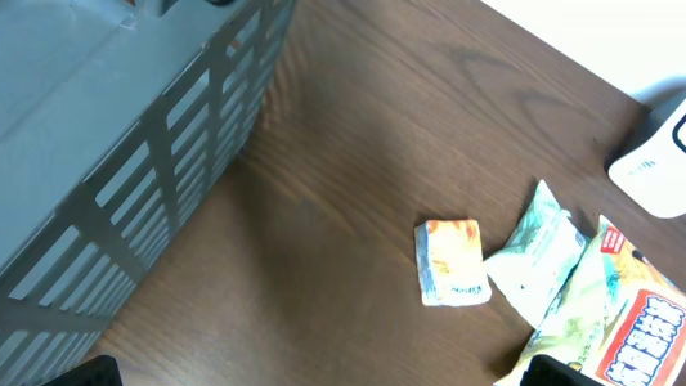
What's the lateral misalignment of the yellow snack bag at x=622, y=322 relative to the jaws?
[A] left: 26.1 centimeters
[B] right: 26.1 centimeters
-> [B] right: 26.1 centimeters
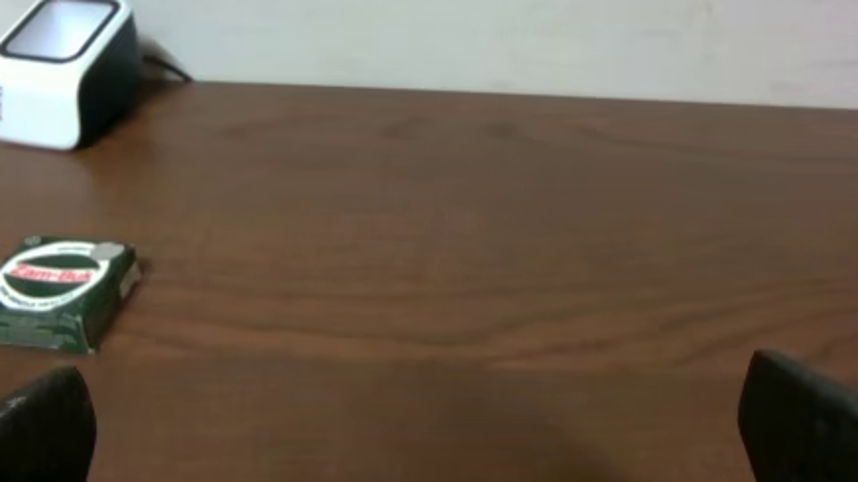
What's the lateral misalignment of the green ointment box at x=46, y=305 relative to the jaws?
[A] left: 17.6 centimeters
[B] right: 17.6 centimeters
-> [A] left: 17.6 centimeters
